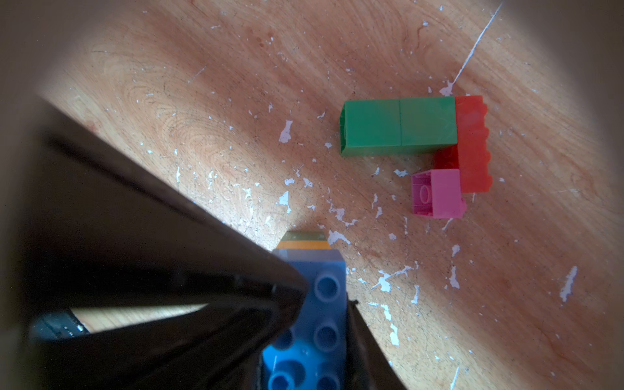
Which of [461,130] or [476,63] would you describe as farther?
[476,63]

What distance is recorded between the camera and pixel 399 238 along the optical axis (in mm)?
178

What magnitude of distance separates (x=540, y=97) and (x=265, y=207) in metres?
0.245

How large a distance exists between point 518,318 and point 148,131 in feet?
1.097

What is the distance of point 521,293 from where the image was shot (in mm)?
173

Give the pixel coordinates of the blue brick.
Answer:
[324, 296]

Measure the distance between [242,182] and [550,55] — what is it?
27.8 centimetres

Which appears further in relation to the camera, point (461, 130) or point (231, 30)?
point (231, 30)

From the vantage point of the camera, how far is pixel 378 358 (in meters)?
0.065

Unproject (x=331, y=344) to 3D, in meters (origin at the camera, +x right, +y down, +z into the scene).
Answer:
(0.009, 0.051, 0.079)

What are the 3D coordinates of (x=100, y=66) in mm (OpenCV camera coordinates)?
(-181, -103, 192)

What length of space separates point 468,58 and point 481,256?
6.09 inches

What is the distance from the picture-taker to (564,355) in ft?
0.557

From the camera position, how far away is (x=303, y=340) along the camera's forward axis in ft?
0.258

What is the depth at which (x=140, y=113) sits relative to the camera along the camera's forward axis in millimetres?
189

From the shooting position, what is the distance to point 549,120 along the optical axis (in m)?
0.181

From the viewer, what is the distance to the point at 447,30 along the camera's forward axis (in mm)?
187

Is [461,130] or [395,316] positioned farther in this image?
[395,316]
